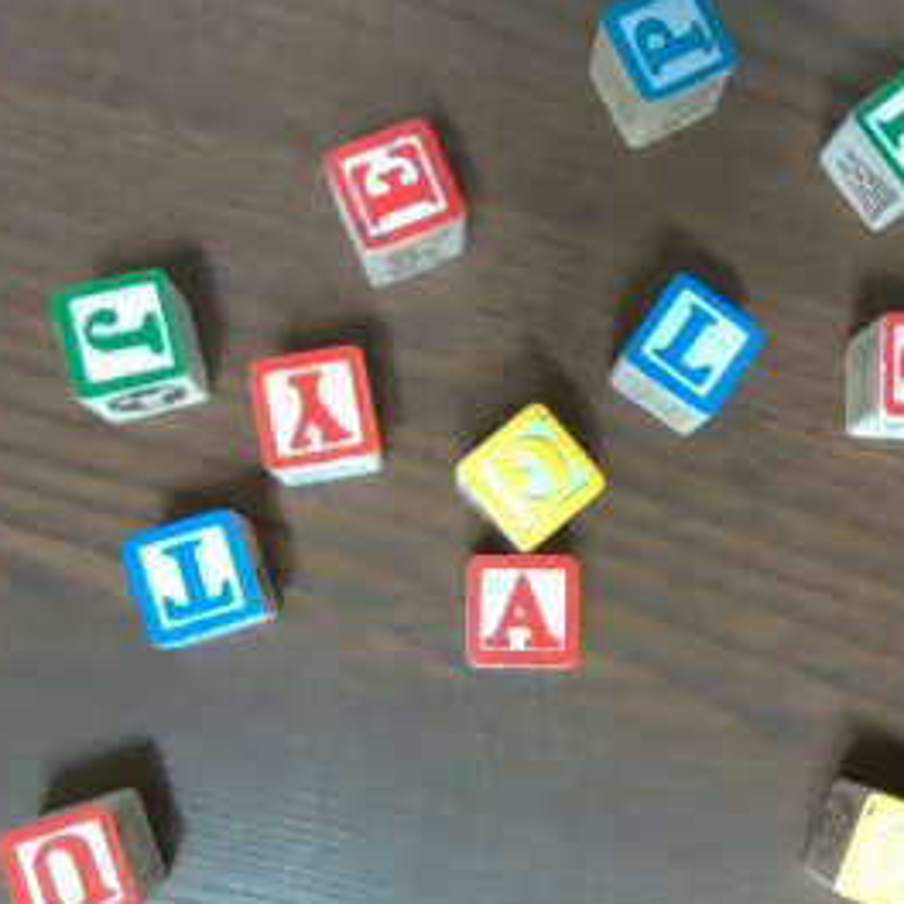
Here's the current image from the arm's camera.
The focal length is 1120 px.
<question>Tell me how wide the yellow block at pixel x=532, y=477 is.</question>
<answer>about 1.2in</answer>
